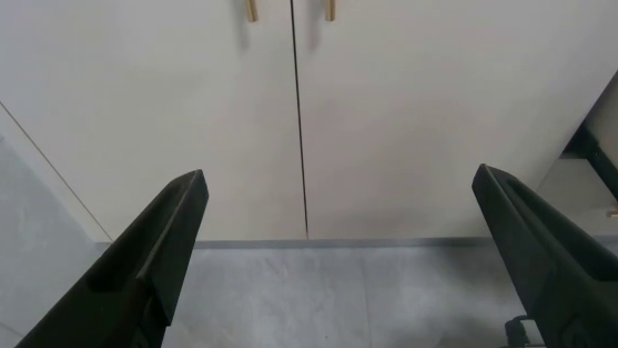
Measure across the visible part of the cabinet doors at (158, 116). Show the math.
Actual size ≈ 37.6 cm
Edges: (11, 116), (297, 116)
Size in the image = 297 - 11 = 286 px
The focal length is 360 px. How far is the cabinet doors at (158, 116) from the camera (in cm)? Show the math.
Depth = focal length · actual size / size in the image = 360 · 37.6 / 286 = 47.3 cm
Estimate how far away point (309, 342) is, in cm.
67.9
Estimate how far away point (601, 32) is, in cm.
39.6
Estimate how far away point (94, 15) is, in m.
0.375
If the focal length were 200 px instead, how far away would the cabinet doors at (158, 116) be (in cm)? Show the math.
Depth = focal length · actual size / size in the image = 200 · 37.6 / 286 = 26.3 cm
